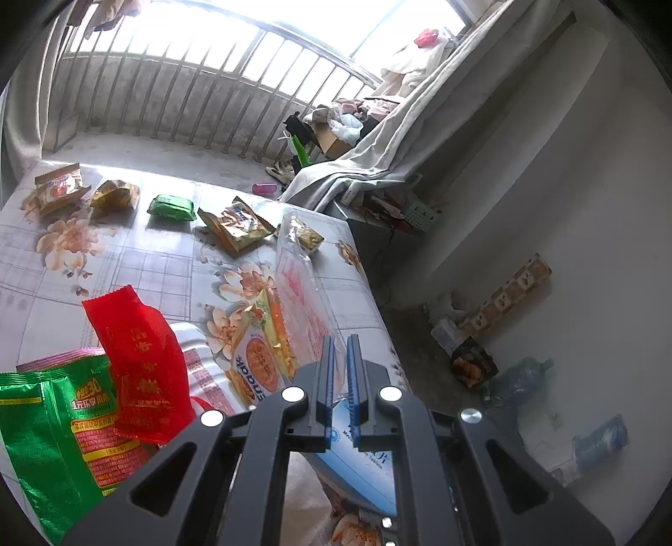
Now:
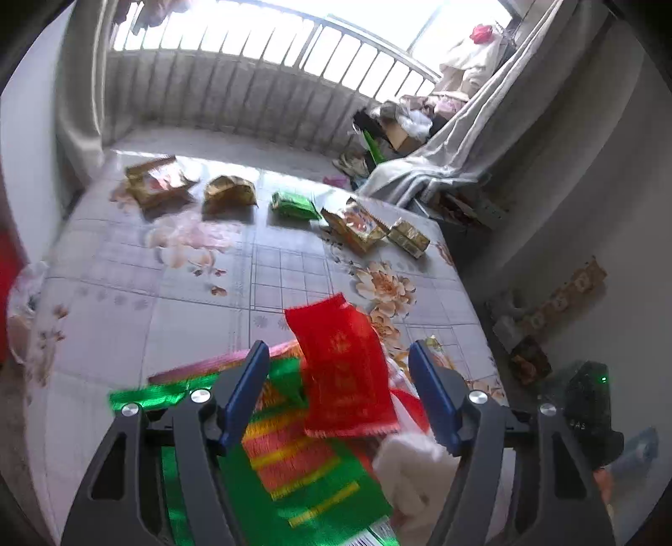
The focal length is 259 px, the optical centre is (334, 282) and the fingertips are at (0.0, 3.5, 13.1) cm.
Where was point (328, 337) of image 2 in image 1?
[128, 334]
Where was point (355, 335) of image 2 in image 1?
[154, 334]
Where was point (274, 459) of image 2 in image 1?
[102, 454]
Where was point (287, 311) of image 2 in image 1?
[89, 303]
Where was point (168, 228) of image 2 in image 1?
[56, 233]
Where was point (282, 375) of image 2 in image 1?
[101, 373]
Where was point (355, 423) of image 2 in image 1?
[158, 429]
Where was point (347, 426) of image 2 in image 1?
[151, 432]
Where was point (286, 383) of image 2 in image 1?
[105, 381]
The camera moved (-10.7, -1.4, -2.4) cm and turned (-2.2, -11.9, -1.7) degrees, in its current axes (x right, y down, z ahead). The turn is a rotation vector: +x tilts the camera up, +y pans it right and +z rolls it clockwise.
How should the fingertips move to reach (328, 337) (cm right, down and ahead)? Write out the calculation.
Same point in image 1: (128, 334)
Lens distortion: too large to triangulate
Depth by eye ≈ 18.1 cm
Right of the camera = (x - centre x) * depth / focal length = (328 - 334) * 18.1 / 259 = -0.4 cm
Down from the camera = (y - centre y) * depth / focal length = (337 - 282) * 18.1 / 259 = 3.8 cm
From the fingertips = (right, down, depth) - fingertips = (-0.4, 3.8, 18.1) - (0.0, 3.5, 13.1) = (-0.4, 0.3, 5.0) cm
Between the fingers? no
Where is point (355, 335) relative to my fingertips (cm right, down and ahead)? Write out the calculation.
Same point in image 1: (154, 334)
Lens distortion: too large to triangulate
Depth by eye ≈ 18.8 cm
Right of the camera = (x - centre x) * depth / focal length = (355 - 334) * 18.8 / 259 = 1.5 cm
Down from the camera = (y - centre y) * depth / focal length = (335 - 282) * 18.8 / 259 = 3.8 cm
From the fingertips = (right, down, depth) - fingertips = (1.5, 3.8, 18.8) - (0.0, 3.5, 13.1) = (1.5, 0.3, 5.7) cm
Between the fingers? no
